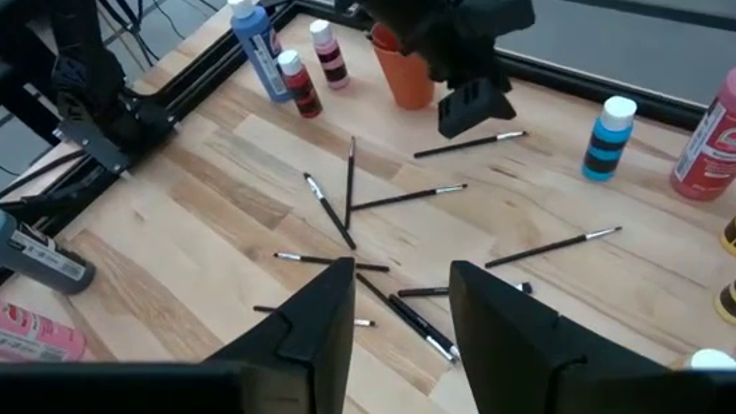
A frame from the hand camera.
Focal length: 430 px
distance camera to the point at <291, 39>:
29.6 inches
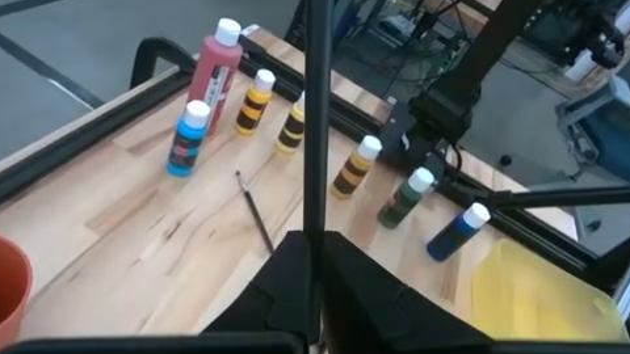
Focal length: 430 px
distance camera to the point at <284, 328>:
2.4 inches
